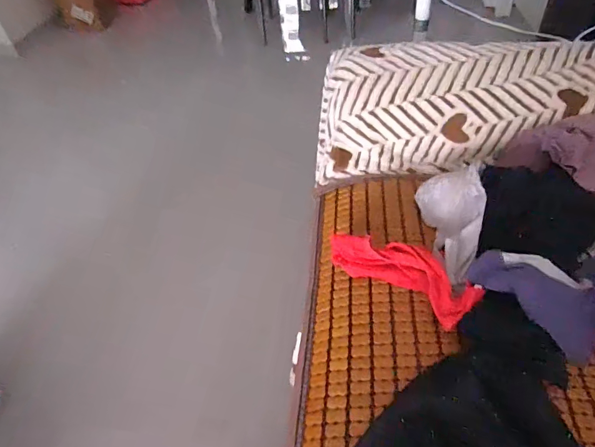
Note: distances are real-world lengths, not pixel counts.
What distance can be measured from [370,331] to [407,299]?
0.085 m

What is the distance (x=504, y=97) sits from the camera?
2.743 ft

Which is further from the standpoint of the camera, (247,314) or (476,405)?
(247,314)

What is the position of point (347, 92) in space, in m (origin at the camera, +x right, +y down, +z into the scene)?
(0.111, -0.289, 0.903)

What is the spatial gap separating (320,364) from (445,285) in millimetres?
226

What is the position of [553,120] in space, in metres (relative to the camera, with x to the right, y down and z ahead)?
(0.529, -0.212, 0.817)

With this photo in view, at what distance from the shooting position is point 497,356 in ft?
1.892

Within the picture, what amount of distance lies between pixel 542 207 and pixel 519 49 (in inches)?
14.27

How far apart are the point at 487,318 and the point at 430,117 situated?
45.3cm

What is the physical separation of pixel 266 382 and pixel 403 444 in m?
1.013

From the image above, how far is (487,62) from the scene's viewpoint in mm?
868

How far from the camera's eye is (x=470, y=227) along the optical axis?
0.671m

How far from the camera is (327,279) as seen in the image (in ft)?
2.465

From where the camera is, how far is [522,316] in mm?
576

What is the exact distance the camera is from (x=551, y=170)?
80.3 centimetres

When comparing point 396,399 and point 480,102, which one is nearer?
point 396,399

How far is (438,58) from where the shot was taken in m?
0.906

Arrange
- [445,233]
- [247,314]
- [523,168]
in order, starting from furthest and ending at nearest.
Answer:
1. [247,314]
2. [523,168]
3. [445,233]

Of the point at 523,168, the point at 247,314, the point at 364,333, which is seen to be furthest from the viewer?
the point at 247,314

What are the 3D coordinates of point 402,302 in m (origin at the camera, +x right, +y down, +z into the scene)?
(0.173, 0.129, 0.674)

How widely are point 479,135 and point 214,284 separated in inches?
64.10

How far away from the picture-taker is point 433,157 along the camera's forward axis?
0.897m

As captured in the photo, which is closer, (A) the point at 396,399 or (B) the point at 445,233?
(A) the point at 396,399
